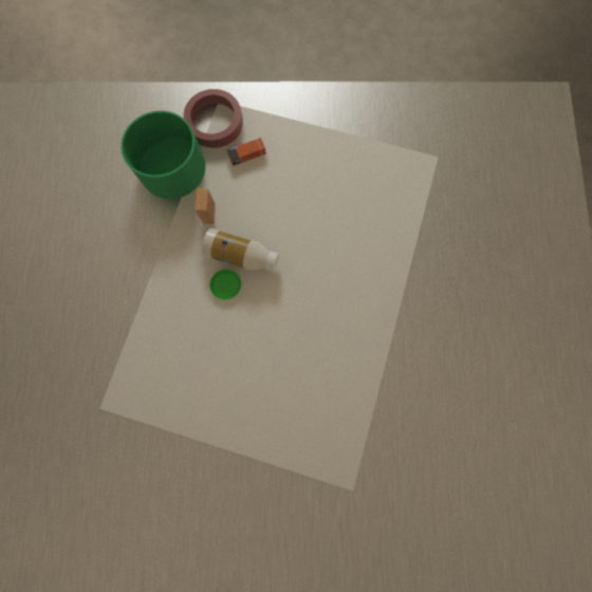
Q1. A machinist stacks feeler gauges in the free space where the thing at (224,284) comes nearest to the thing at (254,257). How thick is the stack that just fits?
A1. 0.009 m

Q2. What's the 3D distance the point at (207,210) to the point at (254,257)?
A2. 0.104 m

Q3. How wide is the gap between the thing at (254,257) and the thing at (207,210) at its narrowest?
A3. 0.018 m

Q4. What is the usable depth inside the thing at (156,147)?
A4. 0.070 m

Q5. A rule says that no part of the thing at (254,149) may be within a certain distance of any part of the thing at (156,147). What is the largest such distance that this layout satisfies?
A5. 0.042 m

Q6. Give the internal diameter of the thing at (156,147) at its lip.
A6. 0.109 m

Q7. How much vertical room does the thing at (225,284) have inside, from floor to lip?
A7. 0.006 m

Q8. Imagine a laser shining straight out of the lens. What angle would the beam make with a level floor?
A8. 78°

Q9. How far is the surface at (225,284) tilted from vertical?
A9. 90°

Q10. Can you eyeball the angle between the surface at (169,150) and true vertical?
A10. 90°

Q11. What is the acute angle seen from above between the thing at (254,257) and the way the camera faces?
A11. 69°

